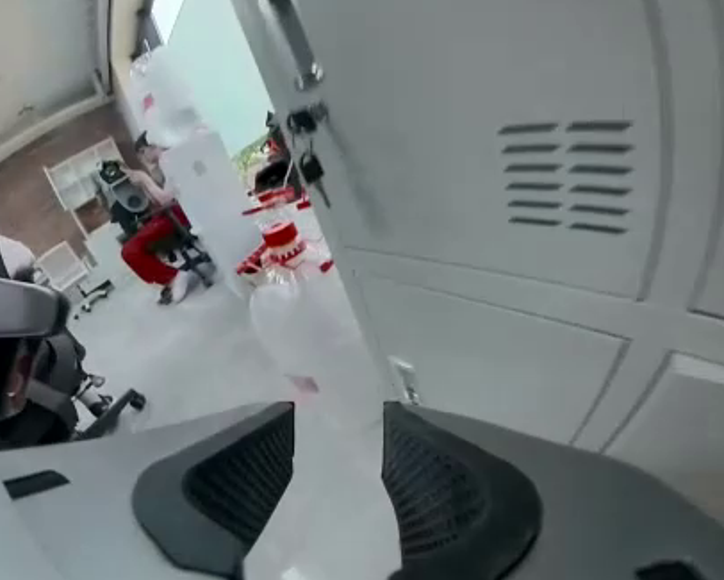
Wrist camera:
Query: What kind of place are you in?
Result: An indoor office or workroom
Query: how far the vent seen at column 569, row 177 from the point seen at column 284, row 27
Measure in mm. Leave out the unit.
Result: 233
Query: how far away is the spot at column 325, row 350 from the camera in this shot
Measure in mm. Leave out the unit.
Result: 483
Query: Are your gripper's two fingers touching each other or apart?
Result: They are apart, with a gap between them.
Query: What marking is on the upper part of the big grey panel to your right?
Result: It has two columns of short horizontal slots.
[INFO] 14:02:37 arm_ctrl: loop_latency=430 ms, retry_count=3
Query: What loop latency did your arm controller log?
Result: 430 ms
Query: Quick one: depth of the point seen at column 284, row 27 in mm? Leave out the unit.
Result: 157
